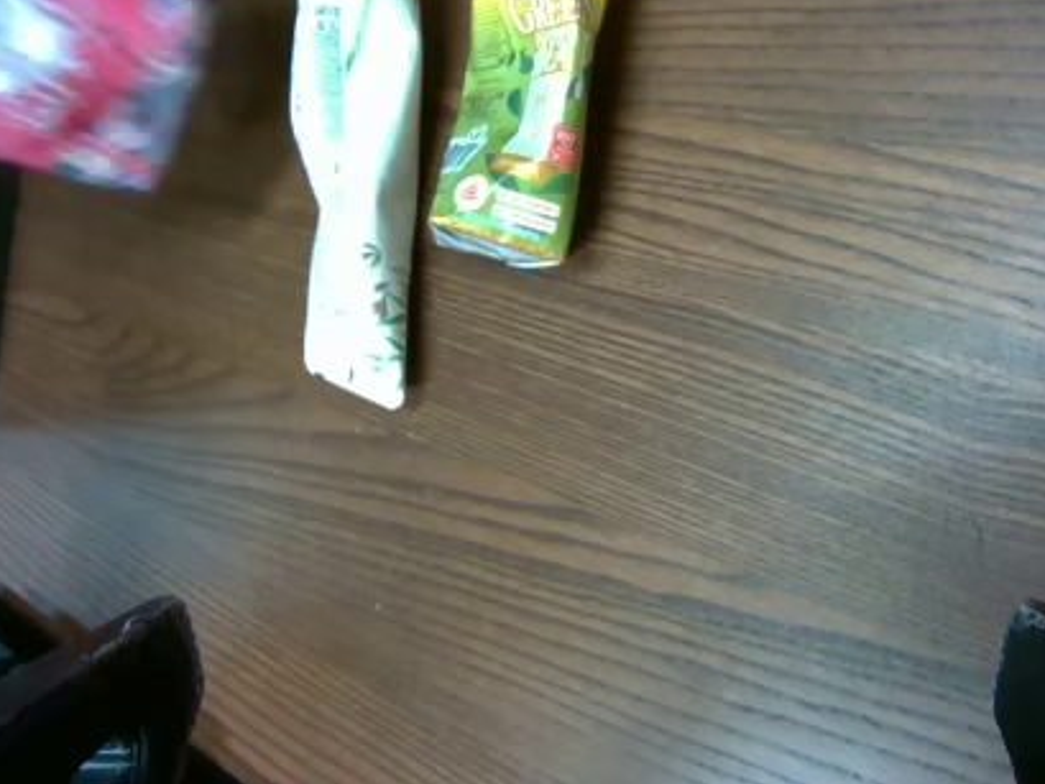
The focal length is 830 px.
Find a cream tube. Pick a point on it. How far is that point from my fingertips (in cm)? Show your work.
Where the fingertips would meet: pixel (591, 647), depth ≈ 9.5 cm
Cream tube: pixel (353, 77), depth ≈ 35.4 cm
Ahead = object depth − fingertip depth = 35.4 − 9.5 = 25.9 cm
Right of the fingertips ≈ -10.2 cm
Down from the fingertips ≈ -14.8 cm
Total distance = √(ahead² + right² + down²) = √(25.9² + (-10.2)² + (-14.8)²) = 31.5 cm
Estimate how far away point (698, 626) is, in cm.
31.7
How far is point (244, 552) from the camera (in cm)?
43.8
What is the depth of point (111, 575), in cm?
49.1
